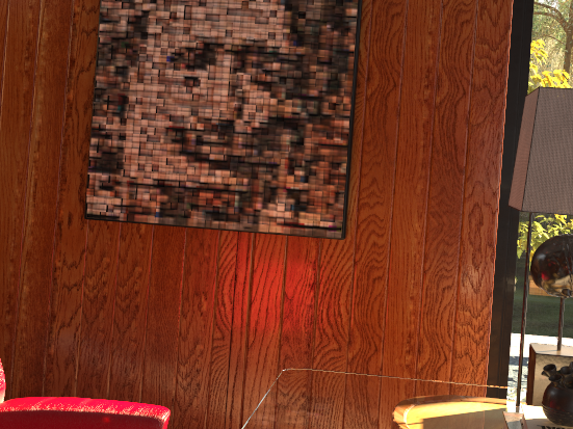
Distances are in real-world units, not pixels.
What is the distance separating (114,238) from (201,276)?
0.34 meters

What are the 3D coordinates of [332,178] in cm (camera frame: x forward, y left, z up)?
(311, -15, 12)

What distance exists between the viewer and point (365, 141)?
10.3ft

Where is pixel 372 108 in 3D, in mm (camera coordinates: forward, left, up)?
(3143, -297, 364)

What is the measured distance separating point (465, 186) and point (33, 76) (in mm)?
1576

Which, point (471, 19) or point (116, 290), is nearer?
point (471, 19)

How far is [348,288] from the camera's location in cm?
319

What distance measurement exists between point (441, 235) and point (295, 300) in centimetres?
55

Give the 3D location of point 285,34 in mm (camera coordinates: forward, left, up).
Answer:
(3120, 4, 614)

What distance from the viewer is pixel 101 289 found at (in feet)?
10.9

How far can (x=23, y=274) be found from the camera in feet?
11.0

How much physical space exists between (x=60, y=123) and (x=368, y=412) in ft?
5.86

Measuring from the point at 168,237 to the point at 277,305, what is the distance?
450mm

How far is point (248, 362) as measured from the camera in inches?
128

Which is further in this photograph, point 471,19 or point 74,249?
point 74,249

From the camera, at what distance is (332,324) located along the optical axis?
3203 millimetres

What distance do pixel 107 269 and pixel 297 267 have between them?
0.68 m

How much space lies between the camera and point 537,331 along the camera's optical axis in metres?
3.18

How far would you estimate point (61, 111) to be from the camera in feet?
10.9

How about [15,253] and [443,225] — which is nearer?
[443,225]

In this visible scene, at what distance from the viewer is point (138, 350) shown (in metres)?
3.31
